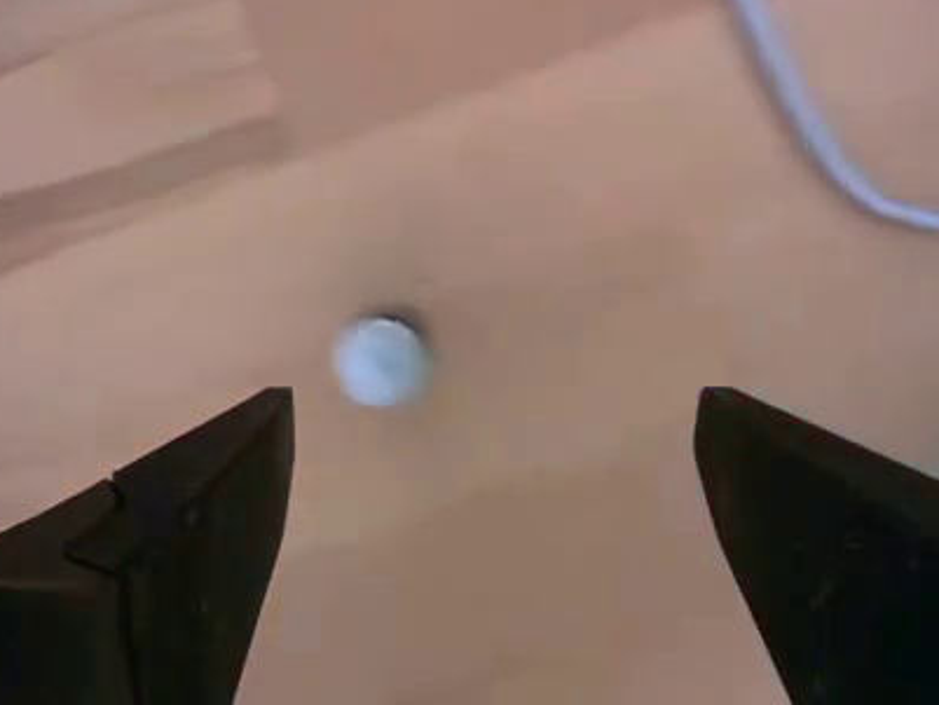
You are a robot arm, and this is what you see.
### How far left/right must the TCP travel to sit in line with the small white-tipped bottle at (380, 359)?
left by 1.5 cm

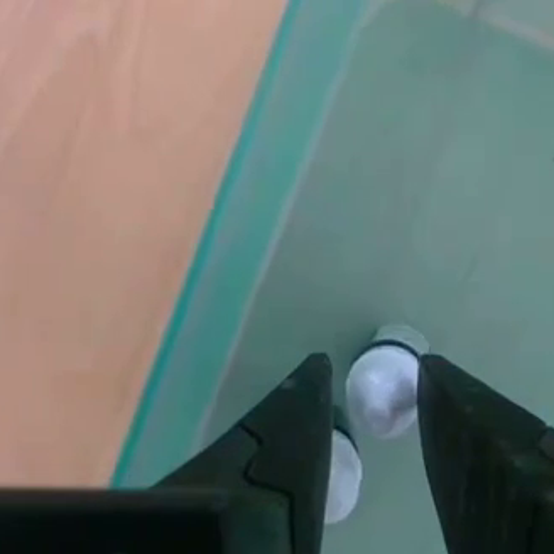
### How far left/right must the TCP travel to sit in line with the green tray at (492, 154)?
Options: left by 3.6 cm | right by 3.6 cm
right by 3.6 cm

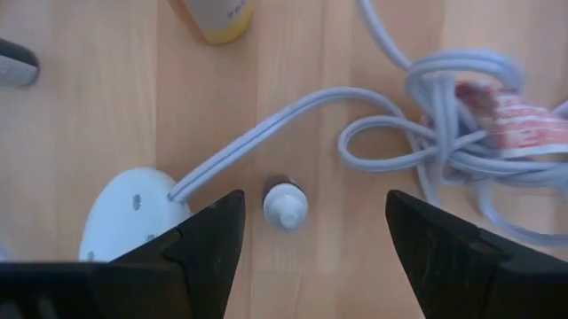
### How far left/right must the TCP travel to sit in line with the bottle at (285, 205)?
left by 1.0 cm

